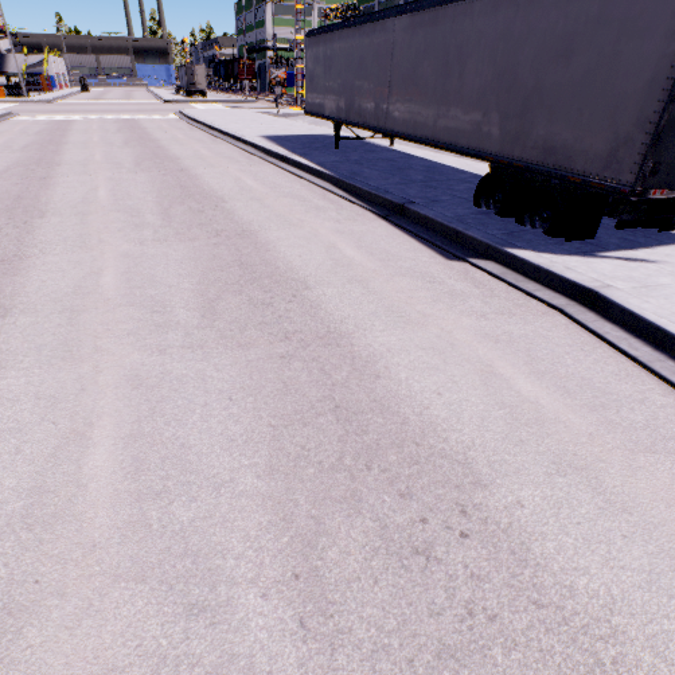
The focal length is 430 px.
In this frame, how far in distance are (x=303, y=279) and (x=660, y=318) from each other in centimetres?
426

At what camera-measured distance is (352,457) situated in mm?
3285

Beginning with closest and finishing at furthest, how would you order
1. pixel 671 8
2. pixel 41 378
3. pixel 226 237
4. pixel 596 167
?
pixel 41 378 → pixel 671 8 → pixel 596 167 → pixel 226 237

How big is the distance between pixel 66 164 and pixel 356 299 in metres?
12.9

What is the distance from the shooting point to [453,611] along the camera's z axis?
2.36 m

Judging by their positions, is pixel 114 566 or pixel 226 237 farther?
pixel 226 237

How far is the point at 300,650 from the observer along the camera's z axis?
213cm

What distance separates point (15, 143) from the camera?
56.6 feet

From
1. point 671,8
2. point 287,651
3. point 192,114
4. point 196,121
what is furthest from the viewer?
point 192,114

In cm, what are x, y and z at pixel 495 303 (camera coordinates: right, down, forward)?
(204, -45, 579)

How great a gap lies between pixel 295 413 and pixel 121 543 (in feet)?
5.30

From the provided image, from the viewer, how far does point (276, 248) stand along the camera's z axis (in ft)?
24.0

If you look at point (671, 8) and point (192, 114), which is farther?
point (192, 114)

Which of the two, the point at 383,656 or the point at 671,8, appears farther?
the point at 671,8

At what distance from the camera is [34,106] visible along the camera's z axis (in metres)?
36.9

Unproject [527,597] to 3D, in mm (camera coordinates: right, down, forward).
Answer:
(1053, 1456, 2462)

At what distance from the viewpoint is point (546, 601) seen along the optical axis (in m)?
2.45

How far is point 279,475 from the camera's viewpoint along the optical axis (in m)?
3.09

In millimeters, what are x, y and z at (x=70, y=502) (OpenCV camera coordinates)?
(-1812, 1114, 2768)

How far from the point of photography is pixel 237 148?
1740cm

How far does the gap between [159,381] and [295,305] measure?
205 centimetres

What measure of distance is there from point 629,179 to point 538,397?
3.99 metres

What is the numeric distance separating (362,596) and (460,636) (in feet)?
1.73
